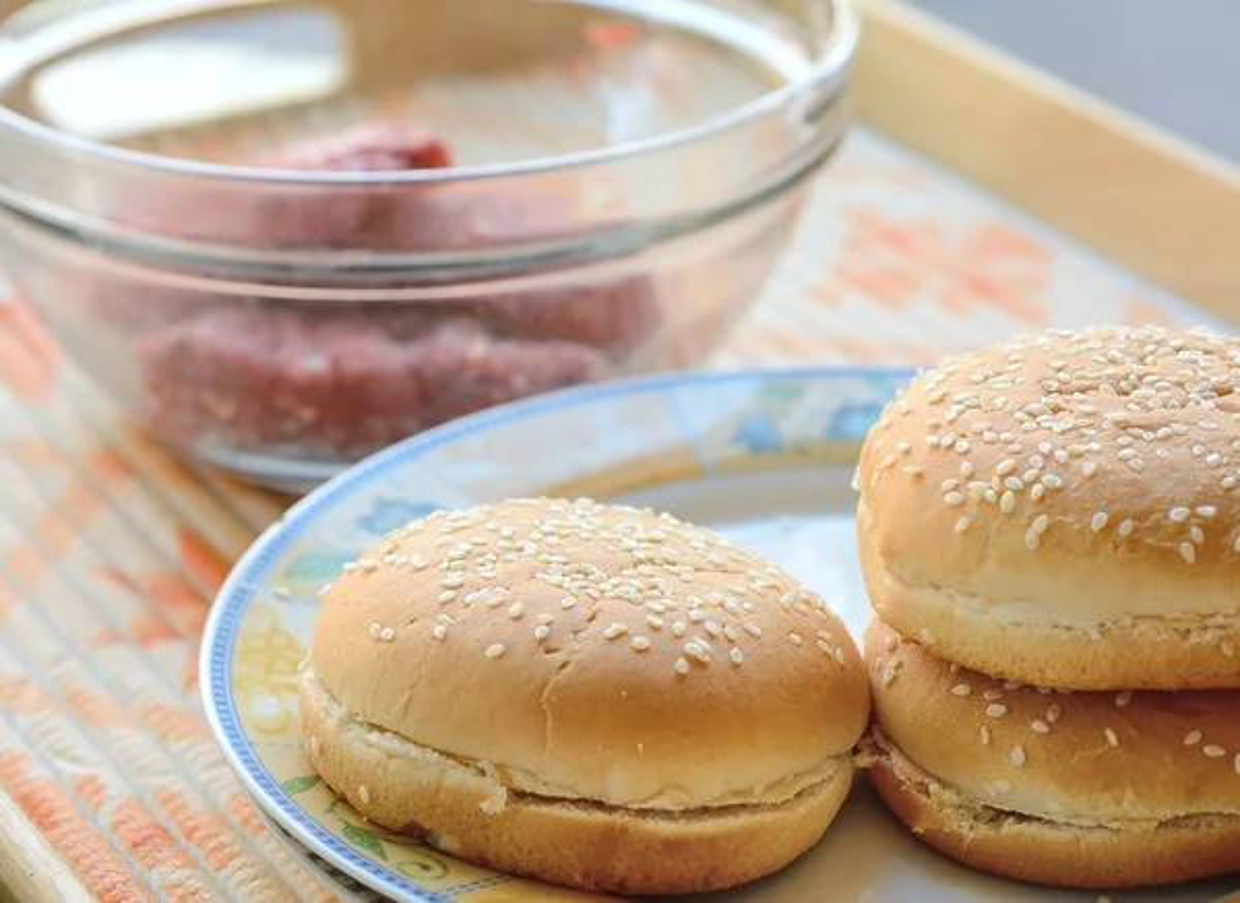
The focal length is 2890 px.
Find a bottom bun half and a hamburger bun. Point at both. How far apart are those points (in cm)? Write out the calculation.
Bottom bun half: at (559, 821), depth ≈ 52.5 cm
Hamburger bun: at (583, 699), depth ≈ 52.7 cm
Difference in the image plane ≈ 2.2 cm
Depth difference = 52.7 - 52.5 = 0.2 cm
Total distance = sqrt(difference in the image plane^2 + depth difference^2) = sqrt(2.2^2 + 0.2^2) = 2.2 cm
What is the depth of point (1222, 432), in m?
0.537
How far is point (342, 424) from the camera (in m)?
0.700
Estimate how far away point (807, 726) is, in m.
0.537
